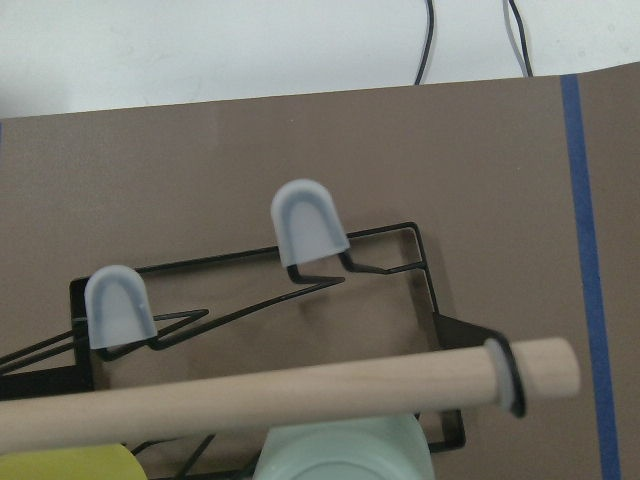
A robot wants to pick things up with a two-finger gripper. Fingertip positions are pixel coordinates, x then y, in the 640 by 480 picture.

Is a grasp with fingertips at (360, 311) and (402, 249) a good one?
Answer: No

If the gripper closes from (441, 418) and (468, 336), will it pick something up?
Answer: No

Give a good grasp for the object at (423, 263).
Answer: [[421, 352], [446, 273]]

